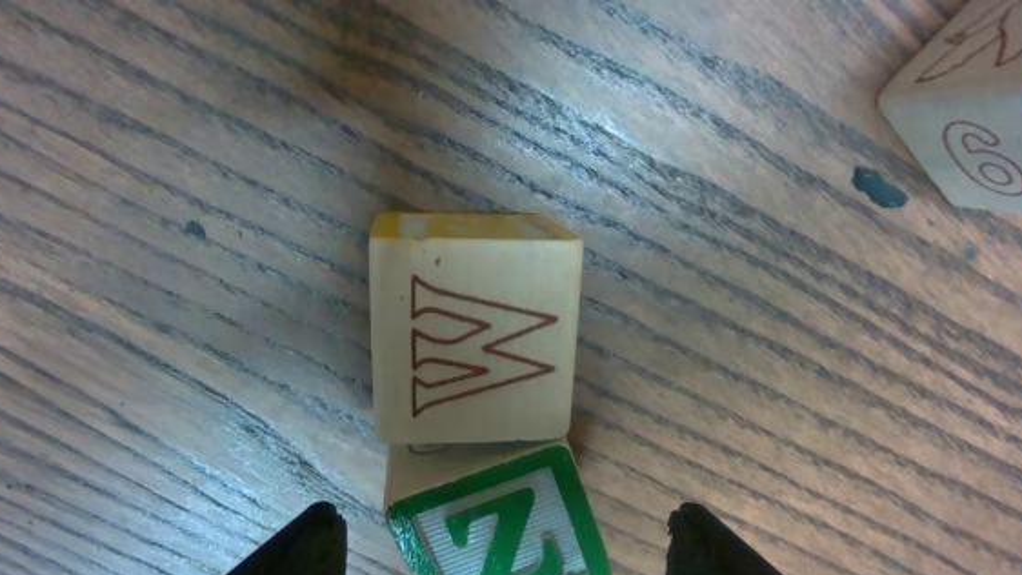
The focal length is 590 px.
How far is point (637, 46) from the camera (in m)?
0.102
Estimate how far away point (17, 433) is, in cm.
10.9
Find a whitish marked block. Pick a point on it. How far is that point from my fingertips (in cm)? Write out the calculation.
Where the fingertips would meet: pixel (492, 538), depth ≈ 9.5 cm
Whitish marked block: pixel (490, 515), depth ≈ 9.1 cm
Forward = object depth - fingertip depth = 9.1 - 9.5 = -0.4 cm
Right of the fingertips ≈ 0.0 cm
Down from the fingertips ≈ -0.5 cm
Straight-line distance = √(forward² + right² + down²) = √((-0.4)² + 0.0² + (-0.5)²) = 0.6 cm
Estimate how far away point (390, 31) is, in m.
0.097
